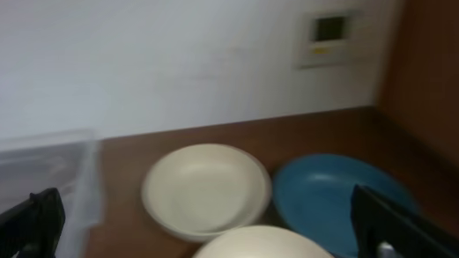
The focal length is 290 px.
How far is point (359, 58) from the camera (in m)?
0.678
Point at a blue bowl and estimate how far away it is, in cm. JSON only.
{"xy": [314, 182], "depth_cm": 51.8}
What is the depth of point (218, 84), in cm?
66.6
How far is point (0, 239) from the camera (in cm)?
7.0
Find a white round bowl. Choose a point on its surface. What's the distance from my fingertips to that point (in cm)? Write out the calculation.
Where the fingertips would meet: pixel (199, 203), depth ~ 9.5 cm
White round bowl: pixel (207, 184), depth ~ 53.5 cm
Forward = object depth - fingertip depth = 53.5 - 9.5 = 44.0 cm
Right of the fingertips ~ 1.4 cm
Down from the fingertips ~ 12.6 cm
Distance = sqrt(forward**2 + right**2 + down**2) = sqrt(44.0**2 + 1.4**2 + 12.6**2) = 45.8 cm
